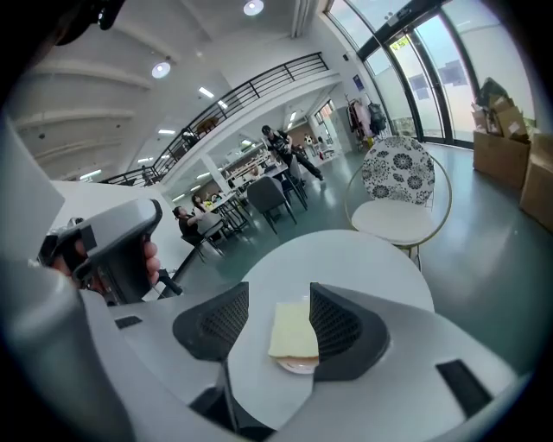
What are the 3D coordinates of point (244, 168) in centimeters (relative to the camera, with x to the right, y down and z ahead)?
(-115.5, -176.3, 429.5)

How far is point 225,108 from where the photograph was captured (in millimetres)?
3350

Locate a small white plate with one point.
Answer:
(298,367)

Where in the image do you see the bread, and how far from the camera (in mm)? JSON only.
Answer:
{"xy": [292, 331], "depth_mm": 212}

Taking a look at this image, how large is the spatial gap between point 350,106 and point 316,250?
437.0cm

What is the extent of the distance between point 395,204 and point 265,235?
1722 mm

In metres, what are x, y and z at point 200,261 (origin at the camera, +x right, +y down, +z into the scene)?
(-1.667, 0.908, 2.501)

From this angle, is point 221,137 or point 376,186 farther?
point 221,137

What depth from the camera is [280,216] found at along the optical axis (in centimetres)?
234.3

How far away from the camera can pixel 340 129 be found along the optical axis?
3.934 m

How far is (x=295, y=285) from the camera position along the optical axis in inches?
12.54

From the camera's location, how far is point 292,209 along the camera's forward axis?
7.693 feet

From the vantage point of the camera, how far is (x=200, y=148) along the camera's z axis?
369.7 cm

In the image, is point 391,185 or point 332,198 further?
point 332,198

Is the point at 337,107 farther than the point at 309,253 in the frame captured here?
Yes

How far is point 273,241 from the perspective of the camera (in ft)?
5.787

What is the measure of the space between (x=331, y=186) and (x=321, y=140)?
461.7 centimetres

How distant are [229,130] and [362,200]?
163.97 inches

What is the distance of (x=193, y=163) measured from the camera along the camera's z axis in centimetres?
392.7
